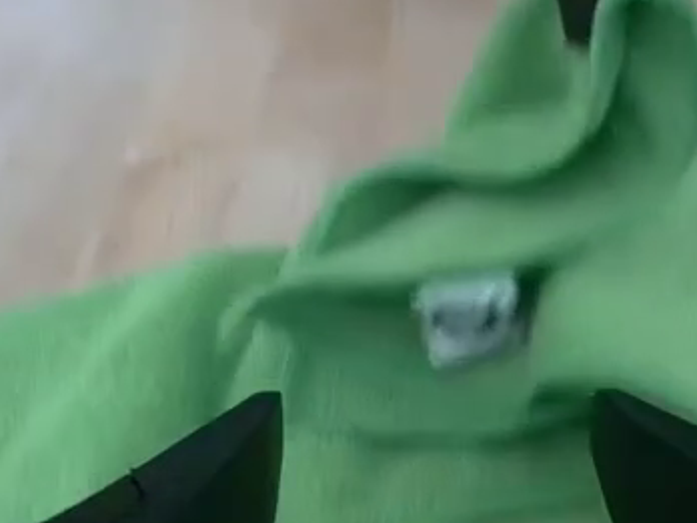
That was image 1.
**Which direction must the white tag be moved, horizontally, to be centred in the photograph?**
left

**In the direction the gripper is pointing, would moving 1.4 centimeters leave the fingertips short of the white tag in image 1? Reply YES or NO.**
YES

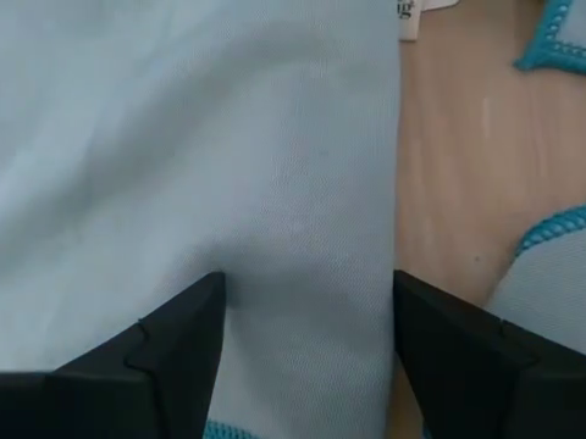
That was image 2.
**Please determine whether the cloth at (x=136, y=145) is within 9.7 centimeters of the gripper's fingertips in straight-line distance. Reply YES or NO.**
YES

